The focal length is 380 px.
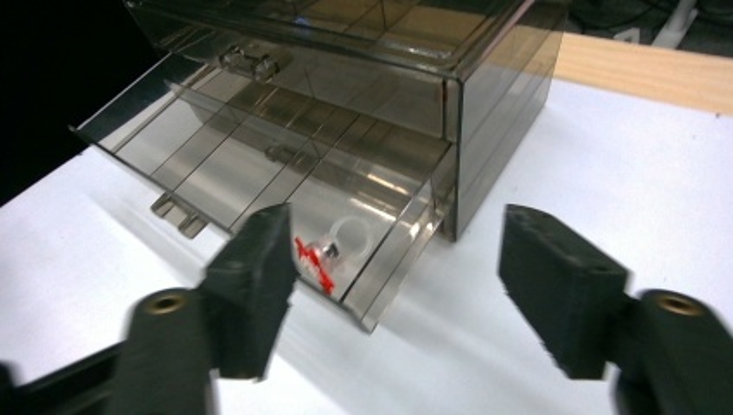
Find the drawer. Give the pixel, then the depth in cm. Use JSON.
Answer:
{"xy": [260, 185], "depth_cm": 25.8}

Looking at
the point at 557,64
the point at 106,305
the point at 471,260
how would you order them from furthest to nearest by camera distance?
the point at 557,64
the point at 106,305
the point at 471,260

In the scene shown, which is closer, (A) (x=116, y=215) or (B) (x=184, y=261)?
(B) (x=184, y=261)

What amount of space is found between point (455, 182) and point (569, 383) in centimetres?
9.6

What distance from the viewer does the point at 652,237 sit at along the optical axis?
187mm

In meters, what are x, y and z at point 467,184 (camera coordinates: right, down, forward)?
(0.047, -0.011, 0.175)

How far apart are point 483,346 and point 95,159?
325 millimetres

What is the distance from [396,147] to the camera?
0.823 feet

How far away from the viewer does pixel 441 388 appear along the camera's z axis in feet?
0.54

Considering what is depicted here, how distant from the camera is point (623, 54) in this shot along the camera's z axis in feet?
0.98

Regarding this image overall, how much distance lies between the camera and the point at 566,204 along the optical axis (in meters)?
0.21

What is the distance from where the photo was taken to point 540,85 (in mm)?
223

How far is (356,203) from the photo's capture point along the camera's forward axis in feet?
0.76

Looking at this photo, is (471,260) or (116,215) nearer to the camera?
(471,260)

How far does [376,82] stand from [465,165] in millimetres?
52

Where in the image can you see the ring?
[346,239]

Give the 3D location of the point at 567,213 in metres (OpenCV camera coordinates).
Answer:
(0.110, 0.004, 0.204)

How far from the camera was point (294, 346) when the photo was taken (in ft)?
0.61

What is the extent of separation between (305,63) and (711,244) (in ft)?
0.69
